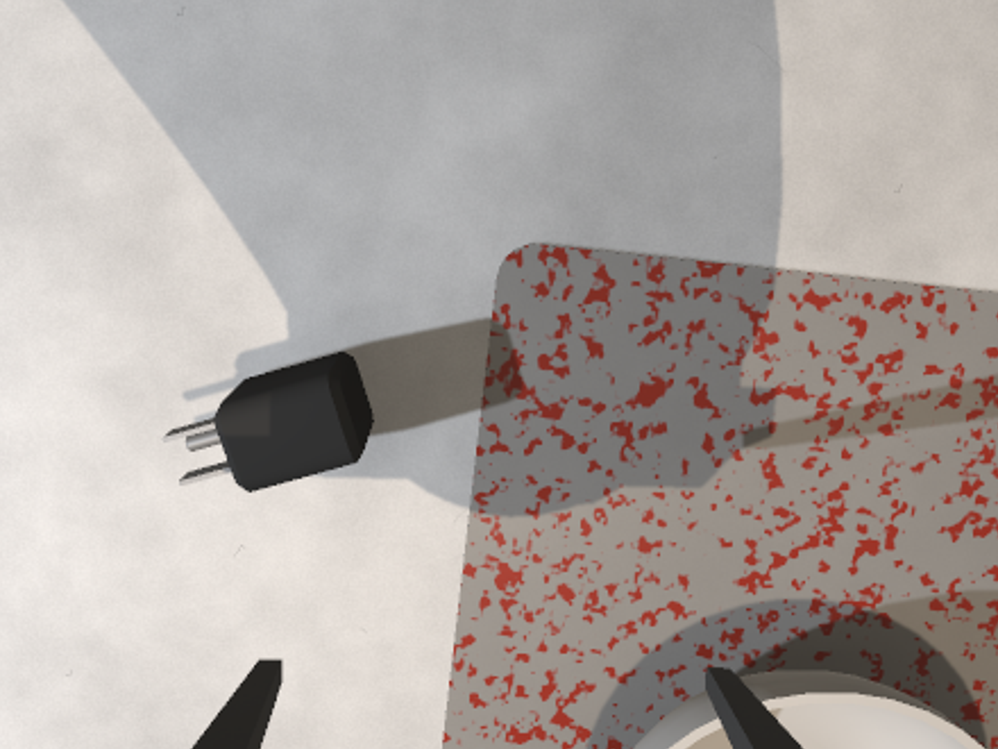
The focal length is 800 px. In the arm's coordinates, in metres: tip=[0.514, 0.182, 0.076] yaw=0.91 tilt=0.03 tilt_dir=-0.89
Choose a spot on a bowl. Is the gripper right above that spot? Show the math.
Bowl: pixel (849, 743)
Going straight down, the gripper lands at: (483, 504)
Offset right in the picture ≈ 0.116 m
Offset up in the picture ≈ -0.074 m
Picture right, in the arm's axes = (cos(yaw), sin(yaw)) = (cos(0.91), sin(0.91)) = (0.614, 0.790)
Picture up, in the arm's axes = (-sin(yaw), cos(yaw)) = (-0.790, 0.614)
Move = offset right × picture right + offset up × picture up = 0.116 × (0.614, 0.790) + (-0.074) × (-0.790, 0.614) = (0.130, 0.046) m
New position = tip + move = (0.514, 0.182) + (0.130, 0.046) = (0.644, 0.228) m
Distance to move = √(0.130² + 0.046²) = 0.138 m
Lined up (within 0.02 m)? 0.138 ≥ 0.02, so no
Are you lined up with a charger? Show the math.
Charger: pixel (286, 425)
Going straight down, the gripper lands at: (483, 504)
Offset right in the picture ≈ -0.052 m
Offset up in the picture ≈ 0.036 m
Picture right, in the arm's axes = (cos(yaw), sin(yaw)) = (cos(0.91), sin(0.91)) = (0.614, 0.790)
Picture up, in the arm's axes = (-sin(yaw), cos(yaw)) = (-0.790, 0.614)
Move = offset right × picture right + offset up × picture up = -0.052 × (0.614, 0.790) + 0.036 × (-0.790, 0.614) = (-0.060, -0.019) m
New position = tip + move = (0.514, 0.182) + (-0.060, -0.019) = (0.454, 0.163) m
Distance to move = √((-0.060)² + (-0.019)²) = 0.063 m
Lined up (within 0.02 m)? 0.063 ≥ 0.02, so no
